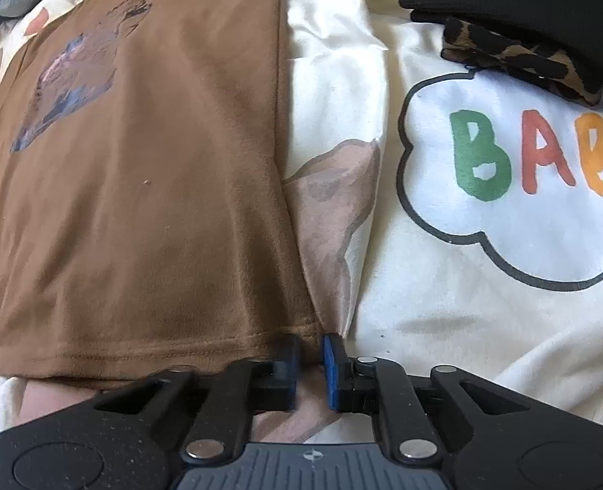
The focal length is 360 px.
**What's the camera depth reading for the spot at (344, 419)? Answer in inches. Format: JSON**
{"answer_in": 5.3}

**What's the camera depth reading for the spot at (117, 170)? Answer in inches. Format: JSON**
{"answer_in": 8.9}

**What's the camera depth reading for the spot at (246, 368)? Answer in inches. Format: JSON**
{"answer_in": 3.5}

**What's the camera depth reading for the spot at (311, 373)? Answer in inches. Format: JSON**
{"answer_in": 5.9}

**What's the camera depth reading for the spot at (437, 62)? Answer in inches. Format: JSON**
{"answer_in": 6.7}

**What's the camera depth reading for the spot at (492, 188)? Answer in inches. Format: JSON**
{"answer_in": 5.6}

